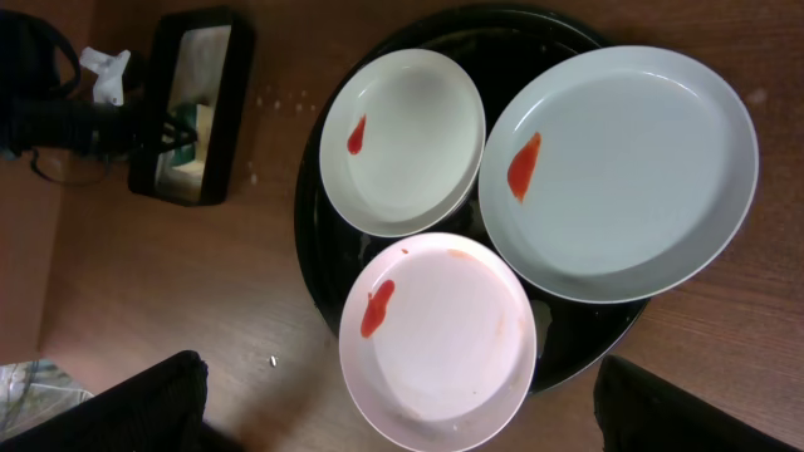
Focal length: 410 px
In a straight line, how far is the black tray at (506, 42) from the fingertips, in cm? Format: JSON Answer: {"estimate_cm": 35.7}
